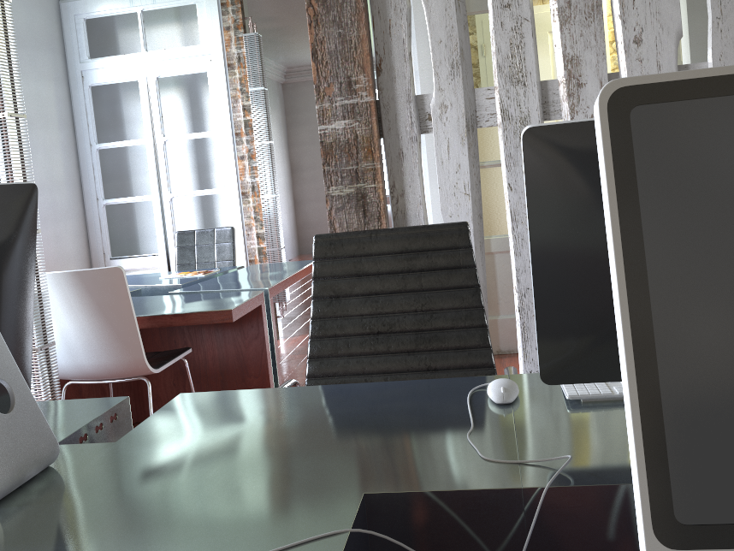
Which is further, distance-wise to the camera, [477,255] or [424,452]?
[477,255]

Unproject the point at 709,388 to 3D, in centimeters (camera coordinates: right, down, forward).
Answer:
(23, 8, 52)

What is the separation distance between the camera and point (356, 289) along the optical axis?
200 cm

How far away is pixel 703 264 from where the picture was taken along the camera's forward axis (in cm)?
53

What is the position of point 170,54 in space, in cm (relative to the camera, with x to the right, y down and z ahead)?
(-147, -165, 558)

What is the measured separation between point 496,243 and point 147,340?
6.85 ft

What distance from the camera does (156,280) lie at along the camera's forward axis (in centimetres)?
466

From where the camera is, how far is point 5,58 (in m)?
2.49

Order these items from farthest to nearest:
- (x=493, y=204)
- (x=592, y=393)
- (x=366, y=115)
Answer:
1. (x=493, y=204)
2. (x=366, y=115)
3. (x=592, y=393)

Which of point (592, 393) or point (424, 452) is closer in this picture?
point (424, 452)

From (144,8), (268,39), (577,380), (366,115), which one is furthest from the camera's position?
(268,39)

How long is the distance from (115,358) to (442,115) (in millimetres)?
1671

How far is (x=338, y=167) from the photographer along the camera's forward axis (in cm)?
227

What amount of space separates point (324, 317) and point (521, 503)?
105 centimetres

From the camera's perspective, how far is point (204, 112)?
598 centimetres

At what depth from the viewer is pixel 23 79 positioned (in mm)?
5184

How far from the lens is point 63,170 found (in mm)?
5625

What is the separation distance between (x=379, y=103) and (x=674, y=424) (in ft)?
6.12

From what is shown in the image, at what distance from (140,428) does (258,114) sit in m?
4.36

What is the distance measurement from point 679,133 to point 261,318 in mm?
3256

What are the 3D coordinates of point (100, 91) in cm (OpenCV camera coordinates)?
(-217, -150, 608)

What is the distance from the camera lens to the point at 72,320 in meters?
3.00

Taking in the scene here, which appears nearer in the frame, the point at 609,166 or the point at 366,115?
the point at 609,166
